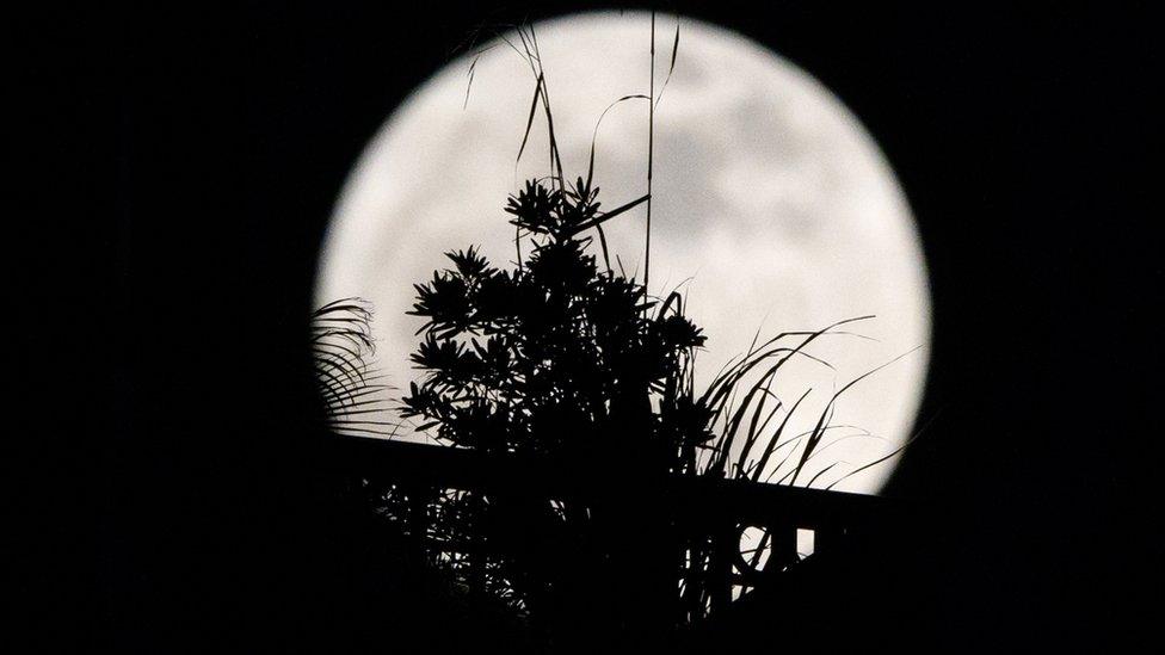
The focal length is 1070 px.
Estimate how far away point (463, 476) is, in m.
2.624
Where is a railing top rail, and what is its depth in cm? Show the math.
Pixel: (596, 487)
Edge pixels: (333, 449), (887, 516)
Apparent size = √((887 − 333)² + (516 − 449)²) = 558 px
True size ≈ 127.7 cm
Depth = focal length × true size ÷ apparent size = 1070 × 127.7 ÷ 558 = 244.9 cm
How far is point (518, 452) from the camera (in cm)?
253.2
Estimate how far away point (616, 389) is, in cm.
252.3
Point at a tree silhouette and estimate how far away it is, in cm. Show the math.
Pixel: (554, 397)
Edge pixels: (547, 186), (558, 630)
Apparent size = √((558 − 547)² + (630 − 186)²) = 444 px
True size ≈ 106.9 cm
Depth = focal length × true size ÷ apparent size = 1070 × 106.9 ÷ 444 = 257.6 cm
